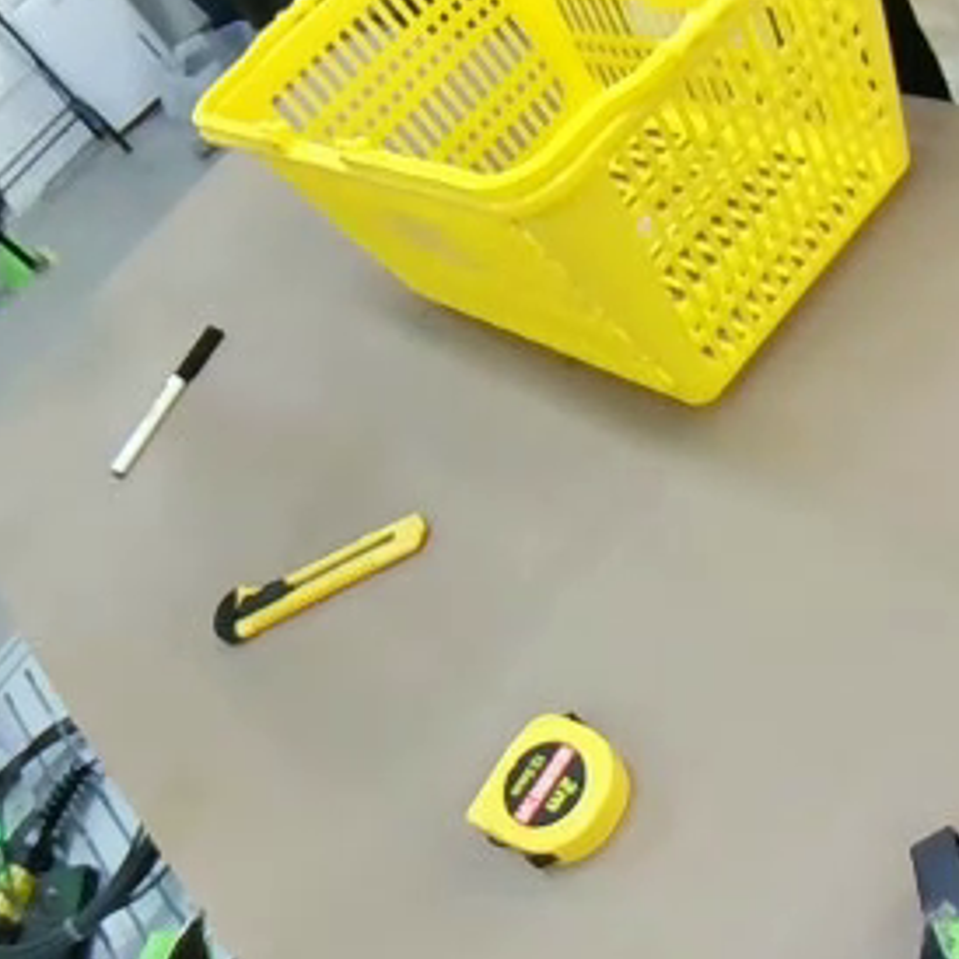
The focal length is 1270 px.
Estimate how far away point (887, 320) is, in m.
0.598
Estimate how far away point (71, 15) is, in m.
3.923
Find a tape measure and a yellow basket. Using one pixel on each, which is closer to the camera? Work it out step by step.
Tape measure: at (558, 796), depth ~ 51.5 cm
Yellow basket: at (502, 68), depth ~ 80.0 cm
Compare the depths: 51.5 < 80.0
Closer to the camera: tape measure
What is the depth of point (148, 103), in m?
4.214
